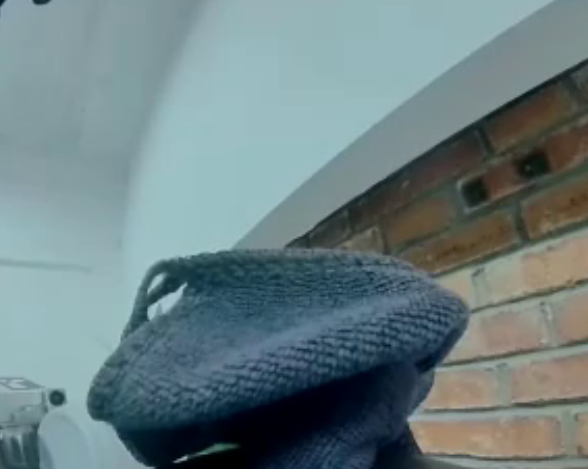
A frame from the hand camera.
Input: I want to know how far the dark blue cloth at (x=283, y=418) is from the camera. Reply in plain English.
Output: From the lens, the dark blue cloth at (x=283, y=418) is about 2.8 inches away.
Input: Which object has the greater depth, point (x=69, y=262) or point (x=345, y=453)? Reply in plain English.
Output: When point (x=69, y=262) and point (x=345, y=453) are compared by camera distance, the farther is point (x=69, y=262).
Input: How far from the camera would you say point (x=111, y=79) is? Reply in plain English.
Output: Along the camera's viewing axis, point (x=111, y=79) is 79.0 inches out.
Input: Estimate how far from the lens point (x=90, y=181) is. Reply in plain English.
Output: Point (x=90, y=181) sits 98.7 inches from the camera.
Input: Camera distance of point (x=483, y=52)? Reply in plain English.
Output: From where the picture was taken, point (x=483, y=52) is about 10.0 inches away.
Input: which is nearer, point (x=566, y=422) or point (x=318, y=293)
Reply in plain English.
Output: Of point (x=318, y=293) and point (x=566, y=422), the one nearer the lens is point (x=318, y=293).
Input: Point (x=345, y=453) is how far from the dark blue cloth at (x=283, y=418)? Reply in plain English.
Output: The distance from the dark blue cloth at (x=283, y=418) to point (x=345, y=453) is 0.7 inches.
